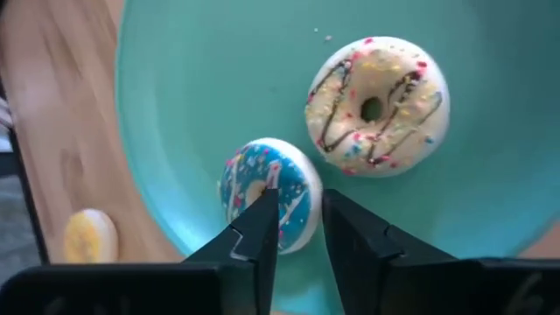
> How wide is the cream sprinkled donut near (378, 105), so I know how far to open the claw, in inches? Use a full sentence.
For the cream sprinkled donut near (378, 105), the width is 1.8 in.
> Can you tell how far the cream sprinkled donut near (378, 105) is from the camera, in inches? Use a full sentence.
Looking through the camera, the cream sprinkled donut near (378, 105) is about 3.8 in away.
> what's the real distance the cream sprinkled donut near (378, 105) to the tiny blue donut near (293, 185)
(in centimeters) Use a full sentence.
As the crow flies, the cream sprinkled donut near (378, 105) to the tiny blue donut near (293, 185) is 4.2 cm.
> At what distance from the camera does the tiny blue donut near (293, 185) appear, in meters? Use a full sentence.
The depth of the tiny blue donut near (293, 185) is 0.110 m.
